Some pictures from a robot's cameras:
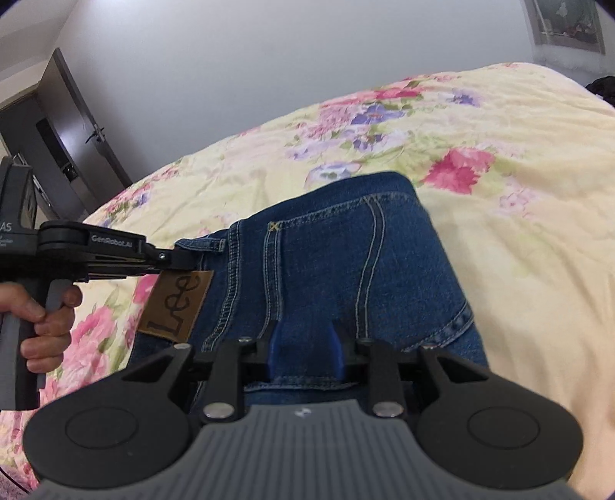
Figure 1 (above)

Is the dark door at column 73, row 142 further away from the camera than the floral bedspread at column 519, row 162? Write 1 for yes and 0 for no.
1
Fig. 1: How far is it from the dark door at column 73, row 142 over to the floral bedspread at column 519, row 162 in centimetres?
about 294.9 centimetres
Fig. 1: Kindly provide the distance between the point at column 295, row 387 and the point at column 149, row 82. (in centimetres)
about 235.0 centimetres
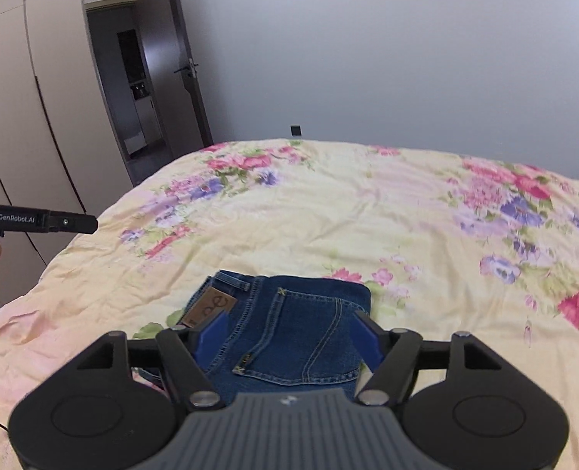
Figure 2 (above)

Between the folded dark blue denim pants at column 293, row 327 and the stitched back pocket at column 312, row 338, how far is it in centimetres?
about 3.0 centimetres
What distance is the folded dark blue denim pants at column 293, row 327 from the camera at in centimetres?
about 34.9 centimetres
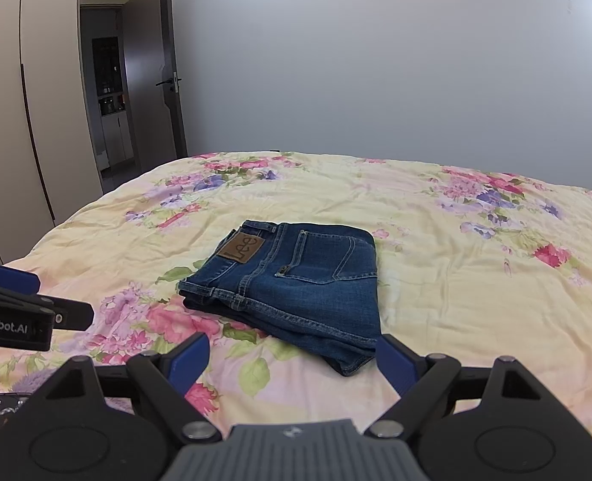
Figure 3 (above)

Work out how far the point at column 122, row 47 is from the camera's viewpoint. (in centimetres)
about 218.1 centimetres
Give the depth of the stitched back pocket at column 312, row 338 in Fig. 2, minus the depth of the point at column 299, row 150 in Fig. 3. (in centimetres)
-192.3 centimetres
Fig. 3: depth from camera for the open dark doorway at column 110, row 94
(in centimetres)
about 365.6 centimetres
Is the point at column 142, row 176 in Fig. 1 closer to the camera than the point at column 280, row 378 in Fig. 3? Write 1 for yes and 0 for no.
0
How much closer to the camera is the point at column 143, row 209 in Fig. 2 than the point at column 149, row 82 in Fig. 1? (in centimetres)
91.5 centimetres
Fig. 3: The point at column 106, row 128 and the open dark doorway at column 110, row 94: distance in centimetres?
about 55.5 centimetres
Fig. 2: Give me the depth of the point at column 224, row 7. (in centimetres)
about 168.8 centimetres
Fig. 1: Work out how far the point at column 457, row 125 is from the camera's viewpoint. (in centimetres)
about 34.9 centimetres
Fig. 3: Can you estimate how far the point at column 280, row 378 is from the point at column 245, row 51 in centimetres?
about 235.0 centimetres
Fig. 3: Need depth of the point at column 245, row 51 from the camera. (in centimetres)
about 204.7 centimetres
